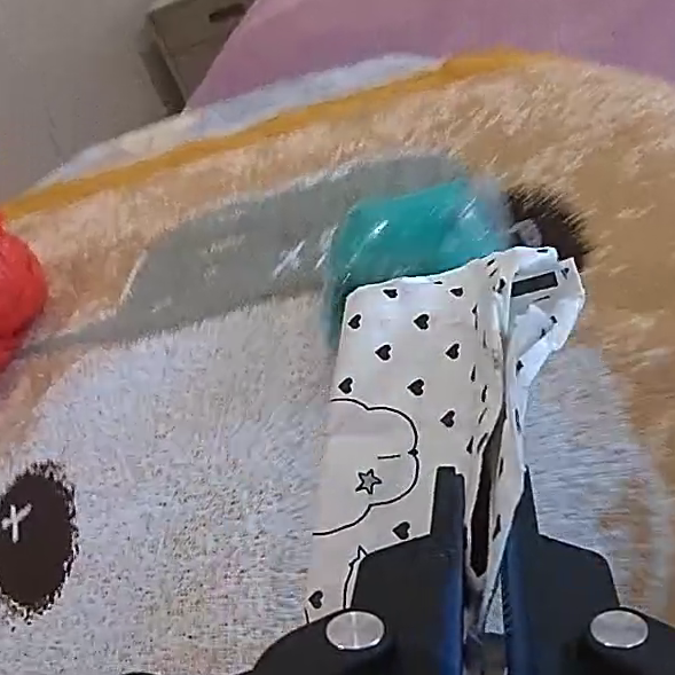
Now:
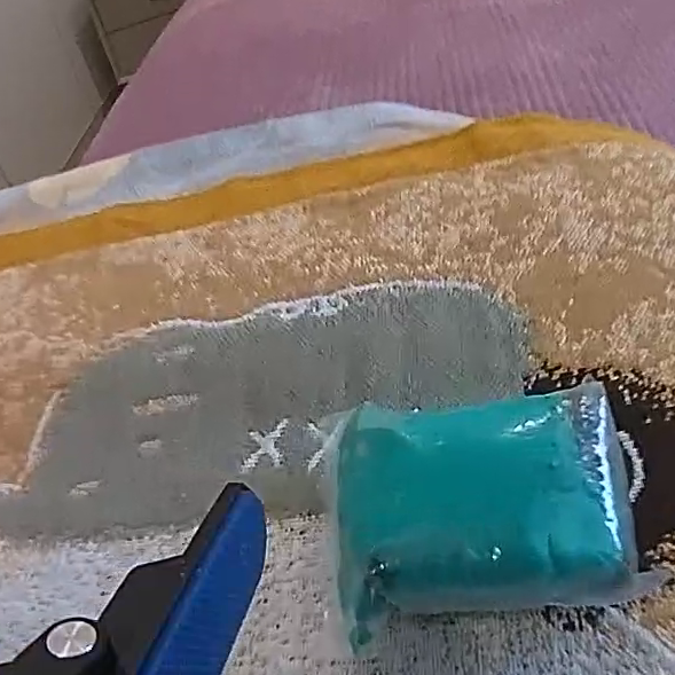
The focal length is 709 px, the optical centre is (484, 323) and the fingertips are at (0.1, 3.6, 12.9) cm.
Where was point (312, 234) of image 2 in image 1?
[331, 135]
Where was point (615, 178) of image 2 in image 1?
[547, 78]
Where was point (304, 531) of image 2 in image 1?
[309, 301]
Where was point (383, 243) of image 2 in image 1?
[379, 134]
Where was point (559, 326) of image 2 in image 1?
[489, 167]
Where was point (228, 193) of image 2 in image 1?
[275, 122]
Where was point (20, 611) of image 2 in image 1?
[106, 386]
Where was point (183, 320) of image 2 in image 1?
[239, 195]
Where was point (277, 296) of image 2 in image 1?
[305, 172]
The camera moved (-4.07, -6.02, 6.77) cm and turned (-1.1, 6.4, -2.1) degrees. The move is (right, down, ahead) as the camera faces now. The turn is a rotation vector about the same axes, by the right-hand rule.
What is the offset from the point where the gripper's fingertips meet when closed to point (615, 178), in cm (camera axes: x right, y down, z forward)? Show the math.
Match in image 1: (547, 78)
Lens distortion: small
Corrected for the turn = (547, 78) rotated by (1.1, -6.4, 2.1) degrees = (477, 65)
Disparity in x = 477 - 615 = -138 px
Pixels from centre = 477 - 484 = -7 px
Depth = (focal length * move right - pixels from centre * move ahead) / disparity = (709 * (-4.07) - (-7) * 6.77) / (-138) = (-2885.63 - (-47.39)) / (-138) = -2838.24 / (-138) = 20.6 cm
Right of the camera = (x - centre x) * depth / focal length = (615 - 484) * 20.6 / 709 = 3.8 cm
Down from the camera = (y - centre y) * depth / focal length = (178 - 323) * 20.6 / 709 = -4.2 cm
From the fingertips = (right, down, depth) - fingertips = (3.8, -4.2, 20.6) - (0.1, 3.6, 12.9) = (3.7, -7.8, 7.7) cm
Between the fingers? no
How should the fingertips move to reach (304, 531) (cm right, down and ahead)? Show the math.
Match in image 1: (309, 301)
Lens distortion: significant, but it mostly cancels in the depth
Corrected for the turn = (309, 301) rotated by (1.1, -6.4, 2.1) degrees = (223, 278)
Disparity in y = 278 - 531 = -253 px
Pixels from centre = 278 - 323 = -45 px
Depth = (focal length * move down - pixels from centre * move ahead) / disparity = (709 * (-6.02) - (-45) * 6.77) / (-253) = (-4268.18 - (-304.65)) / (-253) = -3963.53 / (-253) = 15.7 cm
Right of the camera ~ -4.2 cm
Down from the camera ~ 4.9 cm
From the fingertips = (right, down, depth) - fingertips = (-4.2, 4.9, 15.7) - (0.1, 3.6, 12.9) = (-4.3, 1.3, 2.8) cm
Between the fingers? no
